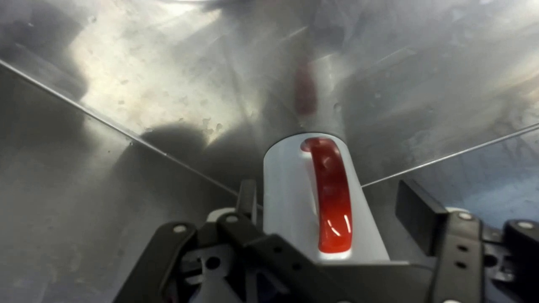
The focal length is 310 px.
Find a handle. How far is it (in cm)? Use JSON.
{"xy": [332, 182], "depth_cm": 16.9}
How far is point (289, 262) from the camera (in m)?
0.088
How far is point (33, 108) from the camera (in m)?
0.172
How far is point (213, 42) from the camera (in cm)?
16.7
